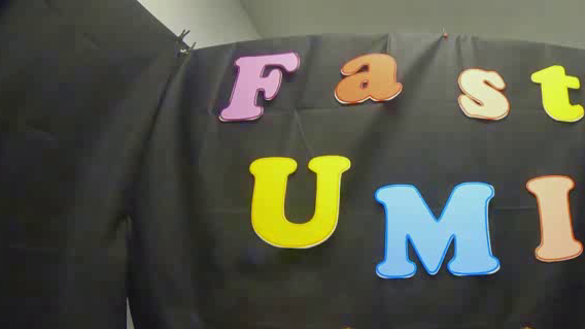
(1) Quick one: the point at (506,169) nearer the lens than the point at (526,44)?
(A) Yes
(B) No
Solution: (A)
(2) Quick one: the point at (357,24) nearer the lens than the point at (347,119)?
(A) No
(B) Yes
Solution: (A)
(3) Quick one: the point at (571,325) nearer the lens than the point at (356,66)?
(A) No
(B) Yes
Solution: (B)
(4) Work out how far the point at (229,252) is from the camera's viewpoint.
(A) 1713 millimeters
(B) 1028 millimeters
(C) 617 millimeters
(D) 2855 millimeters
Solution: (B)
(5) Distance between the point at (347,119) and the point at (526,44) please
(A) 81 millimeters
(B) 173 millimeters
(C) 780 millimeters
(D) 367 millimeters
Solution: (C)
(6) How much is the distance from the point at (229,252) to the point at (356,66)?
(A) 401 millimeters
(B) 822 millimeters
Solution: (B)
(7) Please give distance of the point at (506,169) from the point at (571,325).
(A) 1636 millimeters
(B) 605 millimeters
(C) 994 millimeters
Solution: (B)
